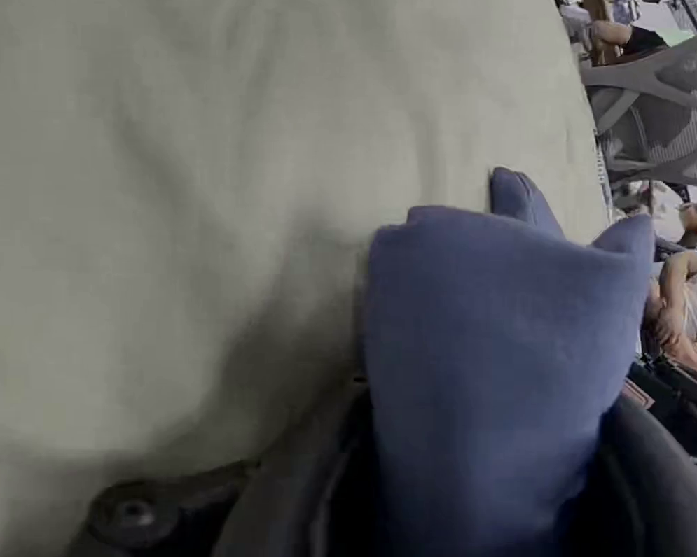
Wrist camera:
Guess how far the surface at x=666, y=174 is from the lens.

90.7 cm.

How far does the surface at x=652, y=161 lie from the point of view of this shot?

91.7 cm.

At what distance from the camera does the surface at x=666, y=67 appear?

75.1 cm.

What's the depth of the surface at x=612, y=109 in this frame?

88.9 cm.

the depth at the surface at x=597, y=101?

91.7 cm.

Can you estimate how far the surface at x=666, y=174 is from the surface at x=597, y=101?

32.8 cm.

